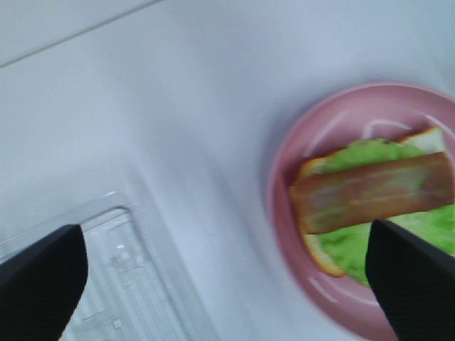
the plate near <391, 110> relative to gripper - Right by 14 centimetres / up by 0 centimetres / forward by 19 centimetres
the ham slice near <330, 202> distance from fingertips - 17 centimetres
